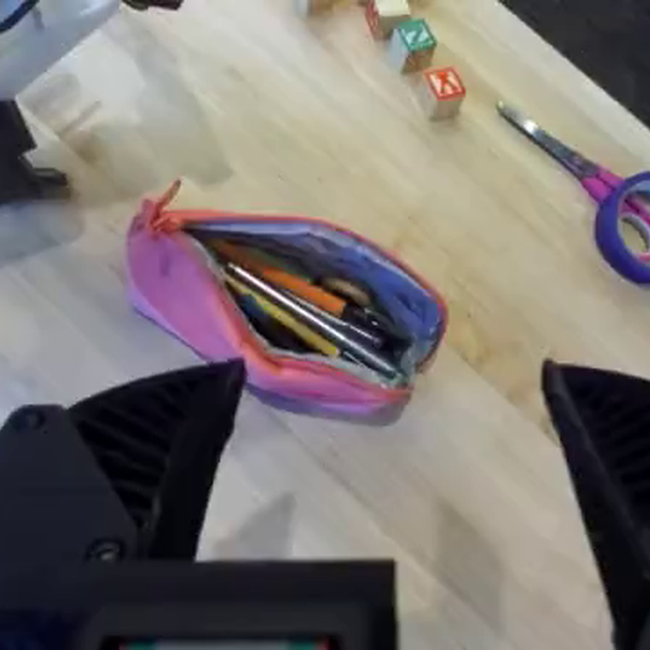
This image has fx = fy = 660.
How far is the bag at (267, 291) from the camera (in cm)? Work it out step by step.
Physical size ~ 21.2 cm
Edge pixels: (135, 215), (414, 375)
Size in pixels = sqrt((414 - 135)**2 + (375 - 215)**2) = 322 px
Depth = focal length * physical size / size in pixels = 660 * 21.2 / 322 = 43.5 cm
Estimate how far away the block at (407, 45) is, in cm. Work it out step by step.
Physical size ~ 4.2 cm
Edge pixels: (389, 45), (436, 45)
Size in pixels = 436 - 389 = 47 px
Depth = focal length * physical size / size in pixels = 660 * 4.2 / 47 = 59.0 cm
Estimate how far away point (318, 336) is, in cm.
47.1
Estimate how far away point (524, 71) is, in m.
0.63
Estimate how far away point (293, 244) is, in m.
0.45
